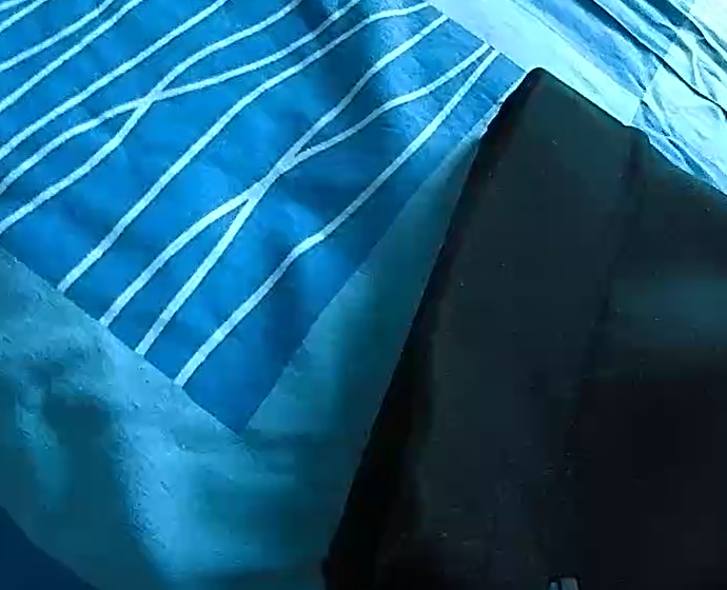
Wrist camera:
1. how far away is point (435,387) from the camera in this shot
Tell me briefly.
Point (435,387) sits about 4.6 inches away.
2. What depth would a depth sensor at the camera report for point (699,464)? Tell me briefly.
Looks like 5.3 inches.
3. distance point (699,464) and point (435,387)
Tell me briefly.
Best guess: 2.8 inches.
4. Figure out whether point (529,202) or point (156,450) is nearer the camera. Tell me briefly.
Going with point (156,450).
5. How far does point (285,151) lie from the point of view of this shot? Tell me briefly.
6.4 inches or so.
